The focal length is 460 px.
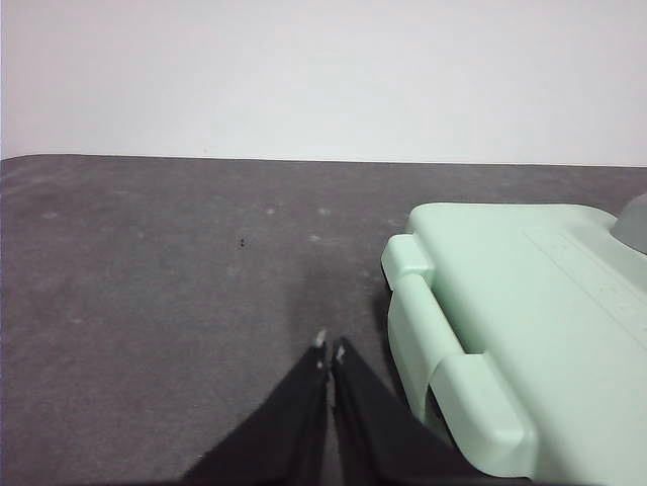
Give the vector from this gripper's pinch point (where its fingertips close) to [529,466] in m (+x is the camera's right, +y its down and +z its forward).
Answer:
(0.077, 0.059, 0.046)

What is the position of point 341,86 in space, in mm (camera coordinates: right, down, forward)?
(15, -230, 674)

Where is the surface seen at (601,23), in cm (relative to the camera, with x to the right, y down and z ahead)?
(39.8, -32.4, 67.8)

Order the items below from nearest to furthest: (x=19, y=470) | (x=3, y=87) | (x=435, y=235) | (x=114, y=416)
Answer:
(x=19, y=470) < (x=114, y=416) < (x=435, y=235) < (x=3, y=87)

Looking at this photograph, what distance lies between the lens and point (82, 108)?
25.28 inches

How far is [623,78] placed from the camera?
725 millimetres

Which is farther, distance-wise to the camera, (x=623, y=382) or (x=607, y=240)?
(x=607, y=240)

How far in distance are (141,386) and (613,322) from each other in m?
0.270

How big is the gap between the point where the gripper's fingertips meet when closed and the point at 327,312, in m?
0.239

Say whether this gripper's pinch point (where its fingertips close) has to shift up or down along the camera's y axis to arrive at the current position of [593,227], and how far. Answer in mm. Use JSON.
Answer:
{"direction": "up", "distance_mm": 39}

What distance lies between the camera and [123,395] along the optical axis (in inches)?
11.07

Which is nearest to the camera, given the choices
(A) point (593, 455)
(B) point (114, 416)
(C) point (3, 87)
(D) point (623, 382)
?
(A) point (593, 455)

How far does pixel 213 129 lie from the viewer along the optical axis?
2.227 ft

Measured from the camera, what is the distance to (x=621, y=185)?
0.696 metres

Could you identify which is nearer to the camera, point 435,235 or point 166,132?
point 435,235

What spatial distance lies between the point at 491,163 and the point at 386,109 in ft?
0.667

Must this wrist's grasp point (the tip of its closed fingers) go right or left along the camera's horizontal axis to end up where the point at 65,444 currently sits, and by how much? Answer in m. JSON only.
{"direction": "left", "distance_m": 0.144}

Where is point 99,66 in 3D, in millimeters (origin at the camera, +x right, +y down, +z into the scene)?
(-311, -238, 620)

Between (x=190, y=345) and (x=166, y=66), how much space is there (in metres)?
0.456

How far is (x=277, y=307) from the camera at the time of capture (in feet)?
1.218

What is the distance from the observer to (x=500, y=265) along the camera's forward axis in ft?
0.907

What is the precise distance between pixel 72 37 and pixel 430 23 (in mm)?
480

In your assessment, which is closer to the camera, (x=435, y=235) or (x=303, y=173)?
(x=435, y=235)

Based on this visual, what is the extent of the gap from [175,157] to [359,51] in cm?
31.0

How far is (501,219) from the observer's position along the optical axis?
0.338 m

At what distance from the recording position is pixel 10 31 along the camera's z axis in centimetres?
58.6

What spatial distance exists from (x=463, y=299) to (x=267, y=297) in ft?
0.599
